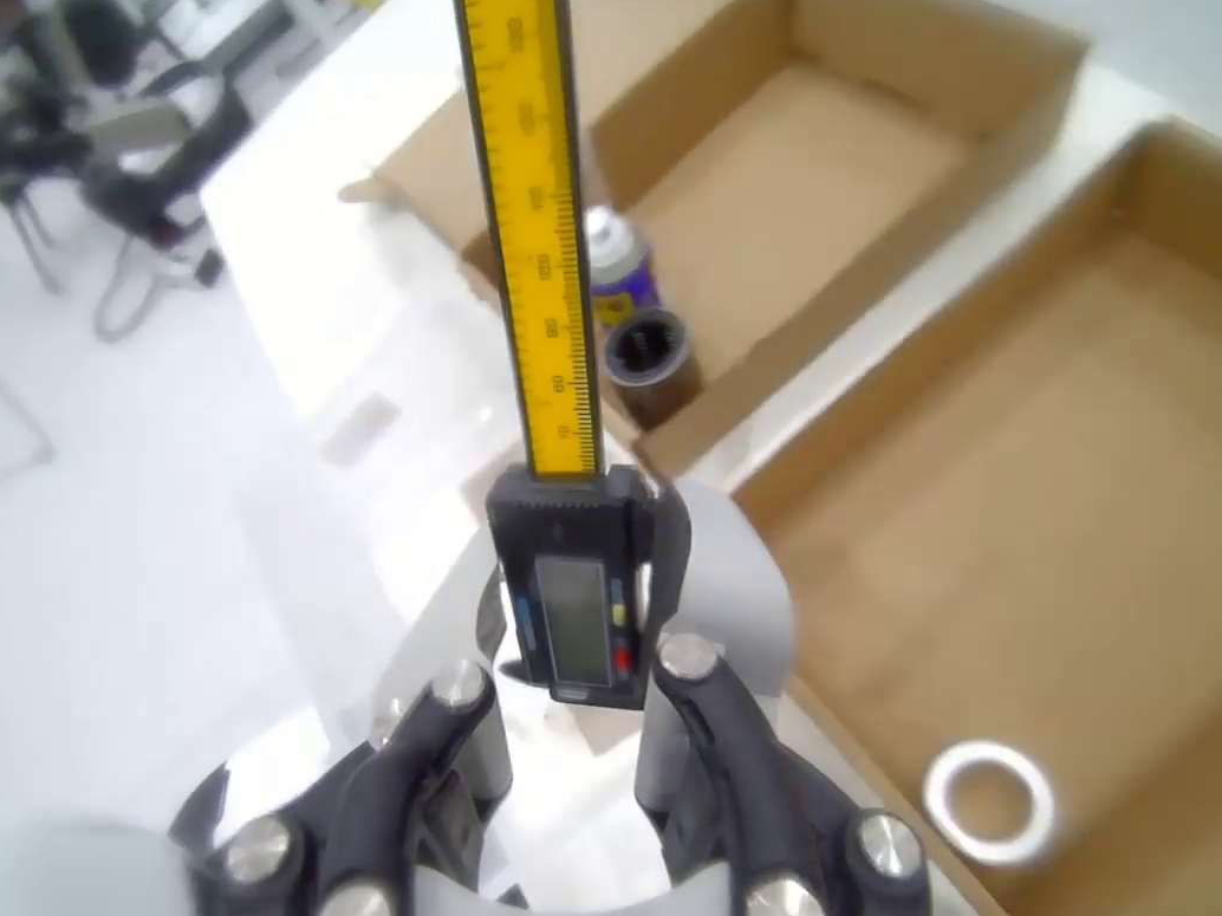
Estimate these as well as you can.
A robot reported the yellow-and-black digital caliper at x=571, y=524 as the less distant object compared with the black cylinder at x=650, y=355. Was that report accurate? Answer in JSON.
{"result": "yes"}
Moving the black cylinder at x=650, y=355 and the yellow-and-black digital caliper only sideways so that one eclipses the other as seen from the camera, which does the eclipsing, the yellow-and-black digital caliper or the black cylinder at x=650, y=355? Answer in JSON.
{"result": "the yellow-and-black digital caliper"}
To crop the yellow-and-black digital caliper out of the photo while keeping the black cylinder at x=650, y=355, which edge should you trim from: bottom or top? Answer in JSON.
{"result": "bottom"}
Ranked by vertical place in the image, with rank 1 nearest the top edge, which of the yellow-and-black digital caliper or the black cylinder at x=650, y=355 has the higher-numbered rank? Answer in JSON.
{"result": "the yellow-and-black digital caliper"}
